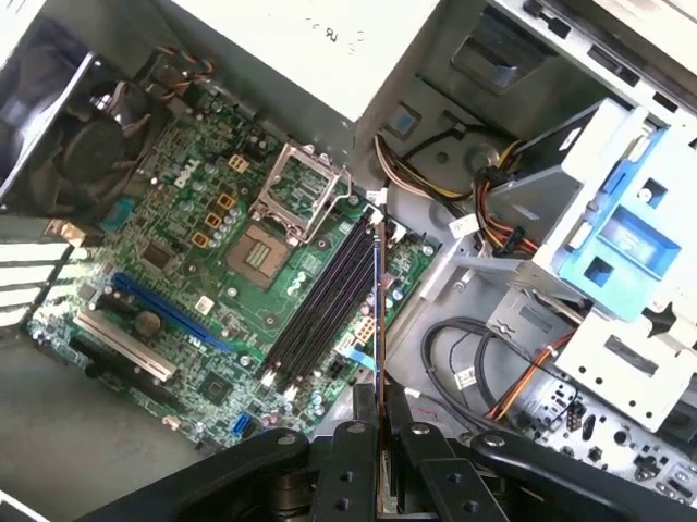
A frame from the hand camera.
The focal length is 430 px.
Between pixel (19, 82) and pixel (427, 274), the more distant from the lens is pixel (427, 274).
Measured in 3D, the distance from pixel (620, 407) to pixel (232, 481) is 19.6 centimeters.
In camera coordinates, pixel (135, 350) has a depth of 33.4 centimeters.
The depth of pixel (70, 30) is 20.6 centimeters.
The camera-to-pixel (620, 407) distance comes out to 20.7 centimeters.
